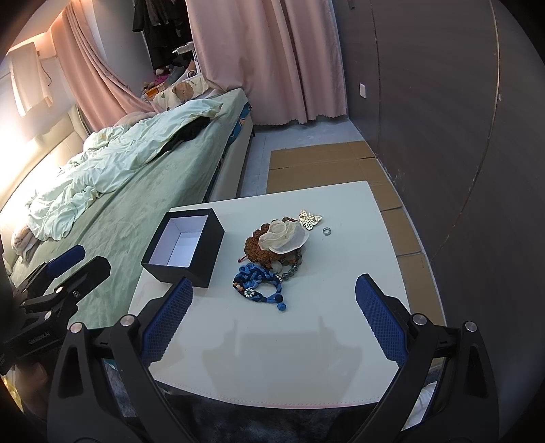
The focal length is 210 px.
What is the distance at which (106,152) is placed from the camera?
37.61 inches

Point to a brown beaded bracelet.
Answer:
[261,247]

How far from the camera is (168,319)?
78mm

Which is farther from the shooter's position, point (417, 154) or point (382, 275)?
point (417, 154)

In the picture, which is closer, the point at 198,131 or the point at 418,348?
the point at 418,348

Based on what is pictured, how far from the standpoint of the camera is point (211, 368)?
211 mm

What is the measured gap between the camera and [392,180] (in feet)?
3.17

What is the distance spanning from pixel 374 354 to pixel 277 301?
143mm

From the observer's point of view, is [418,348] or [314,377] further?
[314,377]

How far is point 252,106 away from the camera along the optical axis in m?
1.54

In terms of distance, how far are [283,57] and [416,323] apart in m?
1.67

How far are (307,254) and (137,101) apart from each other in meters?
2.09

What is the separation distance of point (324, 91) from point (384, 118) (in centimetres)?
71.1

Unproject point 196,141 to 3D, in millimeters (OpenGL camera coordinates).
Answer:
(-312, 315, -770)

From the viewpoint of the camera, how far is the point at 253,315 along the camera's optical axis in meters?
0.26

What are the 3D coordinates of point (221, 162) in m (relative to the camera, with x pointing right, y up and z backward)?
(-0.242, 0.262, -0.935)

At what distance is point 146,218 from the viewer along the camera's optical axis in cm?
46.8

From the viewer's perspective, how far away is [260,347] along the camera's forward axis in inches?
8.87
